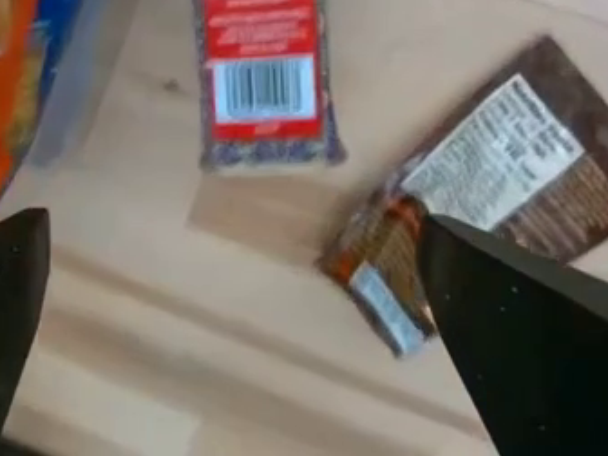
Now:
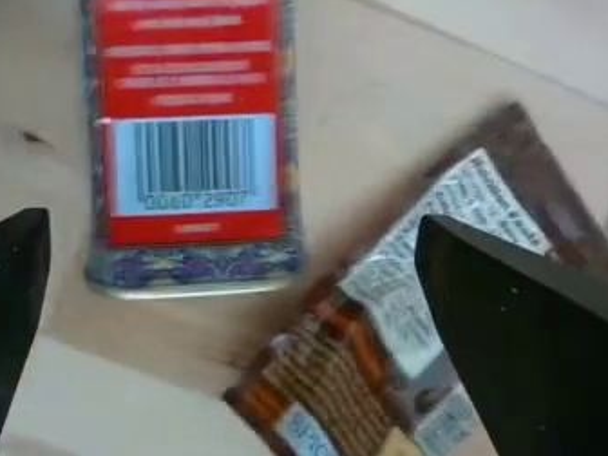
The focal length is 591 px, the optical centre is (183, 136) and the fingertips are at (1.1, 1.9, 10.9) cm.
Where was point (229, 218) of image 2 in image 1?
[285, 123]
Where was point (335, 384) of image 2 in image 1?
[394, 248]
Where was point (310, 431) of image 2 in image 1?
[374, 280]
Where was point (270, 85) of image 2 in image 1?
[309, 38]
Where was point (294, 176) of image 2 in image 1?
[327, 97]
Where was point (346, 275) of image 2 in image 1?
[405, 178]
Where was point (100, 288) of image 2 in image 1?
[210, 165]
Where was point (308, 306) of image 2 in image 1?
[375, 199]
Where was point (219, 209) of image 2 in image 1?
[278, 117]
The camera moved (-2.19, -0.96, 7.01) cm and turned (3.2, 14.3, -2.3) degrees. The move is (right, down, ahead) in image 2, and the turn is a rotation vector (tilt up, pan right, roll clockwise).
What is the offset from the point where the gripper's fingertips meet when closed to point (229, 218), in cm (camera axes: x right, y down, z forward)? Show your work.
Match in image 1: (285, 123)
Lens distortion: small
Corrected for the turn = (285, 123) rotated by (-3.2, -14.3, 2.3) degrees = (136, 157)
Shift in x = 136 − 229 = -93 px
Pixels from centre = 136 − 183 = -47 px
Depth = (focal length × move right − pixels from centre × move ahead) / shift = (591 × (-2.19) − (-47) × 7.01) / (-93) = (-1294.29 − (-329.47)) / (-93) = -964.82 / (-93) = 10.4 cm
Right of the camera = (x − centre x) × depth / focal length = (229 − 183) × 10.4 / 591 = 0.8 cm
Down from the camera = (y − centre y) × depth / focal length = (218 − 136) × 10.4 / 591 = 1.4 cm
Offset = (right, down, depth) − fingertips = (0.8, 1.4, 10.4) − (1.1, 1.9, 10.9) = (-0.3, -0.5, -0.5) cm
Would the fingertips close on that exact spot? yes
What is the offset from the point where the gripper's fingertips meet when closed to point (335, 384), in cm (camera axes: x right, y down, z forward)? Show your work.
Match in image 1: (394, 248)
Lens distortion: small
Corrected for the turn = (394, 248) rotated by (-3.2, -14.3, 2.3) degrees = (235, 281)
Shift in y = 281 − 384 = -103 px
Pixels from centre = 281 − 136 = 145 px
Depth = (focal length × move down − pixels from centre × move ahead) / shift = (591 × (-0.96) − 145 × 7.01) / (-103) = (-567.36 − 1016.45) / (-103) = -1583.81 / (-103) = 15.4 cm
Right of the camera = (x − centre x) × depth / focal length = (335 − 183) × 15.4 / 591 = 4.0 cm
Down from the camera = (y − centre y) × depth / focal length = (384 − 136) × 15.4 / 591 = 6.5 cm
Offset = (right, down, depth) − fingertips = (4.0, 6.5, 15.4) − (1.1, 1.9, 10.9) = (2.9, 4.6, 4.5) cm
Would the fingertips close on that exact spot? no
